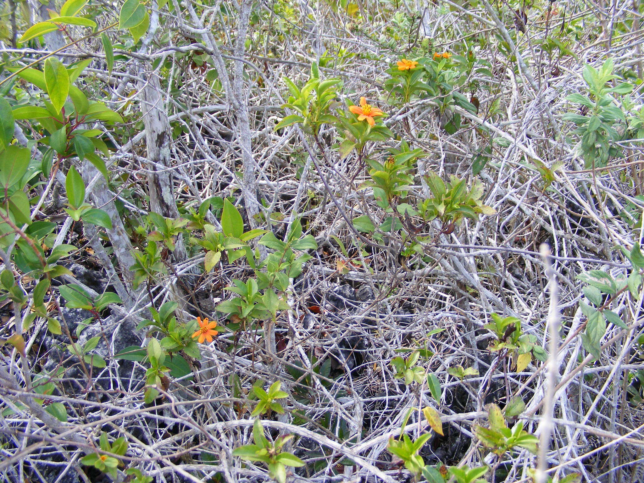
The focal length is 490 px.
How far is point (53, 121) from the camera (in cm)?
61.7
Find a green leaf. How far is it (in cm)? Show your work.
Position in the image: (57, 82)
Opposite edges: (52, 57), (60, 111)
Size in pixels = sqrt((60 - 52)**2 + (111 - 57)**2) = 55 px
Real size ~ 6.5 cm
Distance = focal length * real size / size in pixels = 490 * 6.5 / 55 = 57.9 cm
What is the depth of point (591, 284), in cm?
68.4
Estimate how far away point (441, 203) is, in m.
0.720
